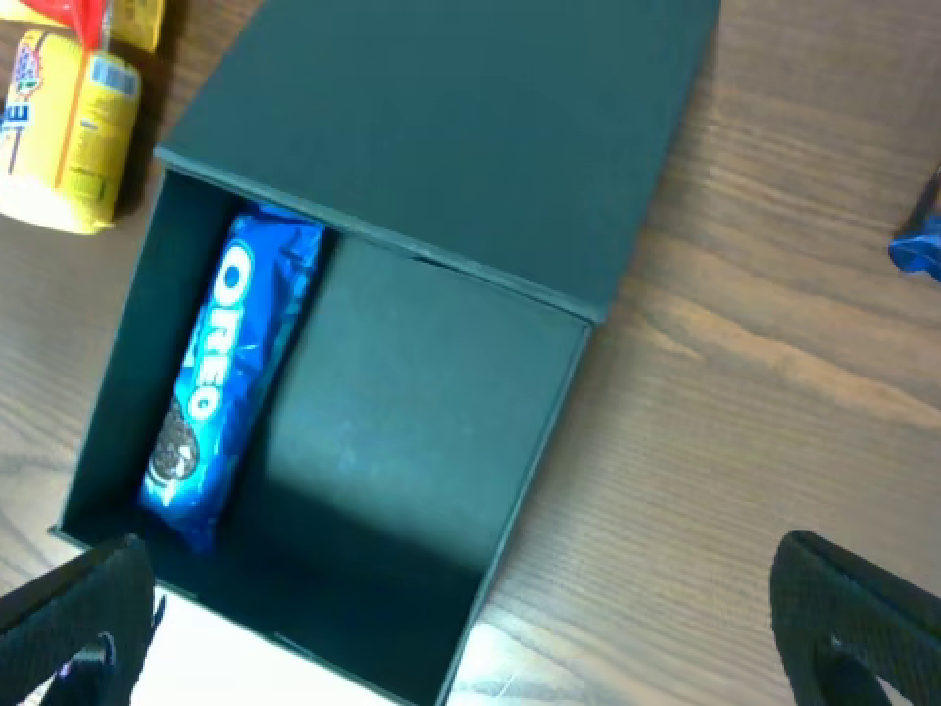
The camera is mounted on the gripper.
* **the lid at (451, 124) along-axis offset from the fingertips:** 22 centimeters
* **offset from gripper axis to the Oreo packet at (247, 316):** 10 centimeters left / 4 centimeters down
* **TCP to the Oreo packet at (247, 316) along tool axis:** 22 centimeters
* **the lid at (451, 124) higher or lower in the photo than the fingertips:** higher
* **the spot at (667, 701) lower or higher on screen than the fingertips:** lower
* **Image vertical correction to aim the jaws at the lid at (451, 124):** up
